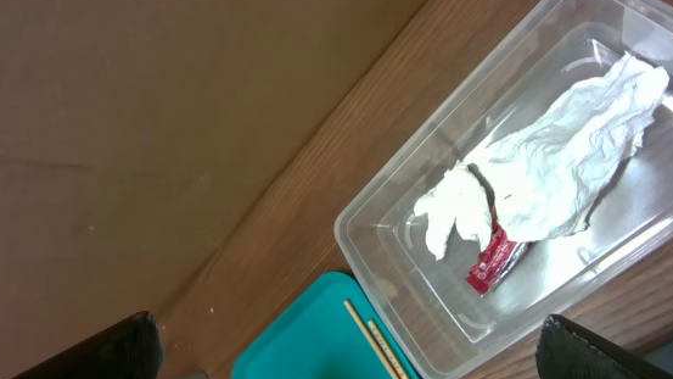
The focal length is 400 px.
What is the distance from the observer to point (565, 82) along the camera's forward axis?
382 millimetres

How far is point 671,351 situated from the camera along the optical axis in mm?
306

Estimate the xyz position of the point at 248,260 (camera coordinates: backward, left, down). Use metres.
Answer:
(-0.655, 0.143, 0.116)

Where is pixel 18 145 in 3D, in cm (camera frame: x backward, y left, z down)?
(-38.2, 30.3, -4.2)

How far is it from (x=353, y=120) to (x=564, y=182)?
11.47 inches

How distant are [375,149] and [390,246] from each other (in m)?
0.130

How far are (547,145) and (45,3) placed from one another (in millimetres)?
425

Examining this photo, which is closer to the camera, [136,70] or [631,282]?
[631,282]

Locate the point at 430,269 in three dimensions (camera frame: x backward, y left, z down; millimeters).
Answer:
(-454, -109, 93)

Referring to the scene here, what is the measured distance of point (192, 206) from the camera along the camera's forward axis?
58.6cm

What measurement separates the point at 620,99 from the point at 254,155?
0.431 metres

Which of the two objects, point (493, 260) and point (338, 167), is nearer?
point (493, 260)

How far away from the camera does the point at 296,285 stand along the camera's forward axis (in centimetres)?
58.3

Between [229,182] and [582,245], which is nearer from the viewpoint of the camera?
[582,245]

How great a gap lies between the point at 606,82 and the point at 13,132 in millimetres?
540

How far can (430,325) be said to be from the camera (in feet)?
1.469

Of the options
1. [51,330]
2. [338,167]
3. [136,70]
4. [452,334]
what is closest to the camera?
[136,70]

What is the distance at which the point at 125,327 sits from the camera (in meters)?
0.084

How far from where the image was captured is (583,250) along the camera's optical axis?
36.0 cm

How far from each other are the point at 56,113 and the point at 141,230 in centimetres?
23.6

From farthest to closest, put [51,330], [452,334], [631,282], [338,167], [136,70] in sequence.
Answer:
1. [51,330]
2. [338,167]
3. [452,334]
4. [136,70]
5. [631,282]

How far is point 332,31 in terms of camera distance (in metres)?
0.467

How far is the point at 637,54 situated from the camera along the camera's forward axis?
13.14 inches
